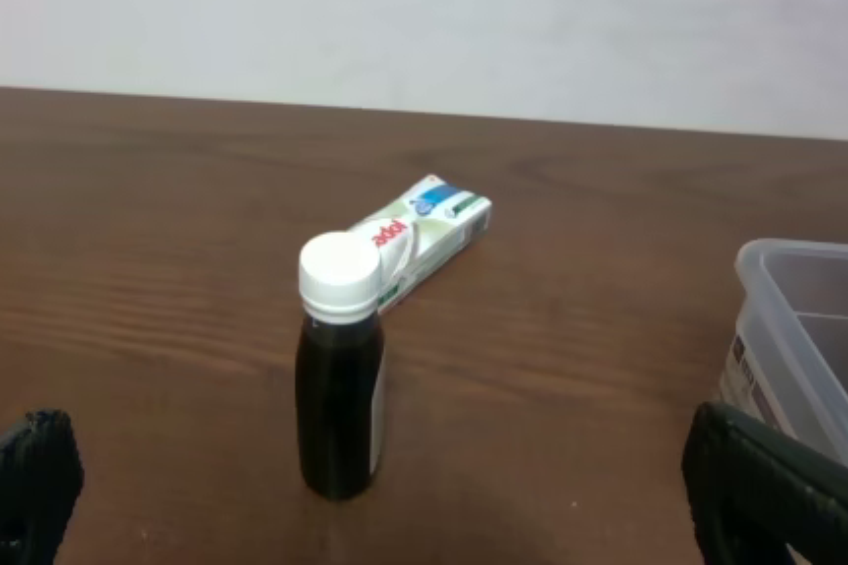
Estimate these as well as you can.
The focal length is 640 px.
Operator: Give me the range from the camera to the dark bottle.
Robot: Roughly 23.4 cm.
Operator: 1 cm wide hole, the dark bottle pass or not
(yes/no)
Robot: No.
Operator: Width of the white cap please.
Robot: Roughly 2.9 cm.
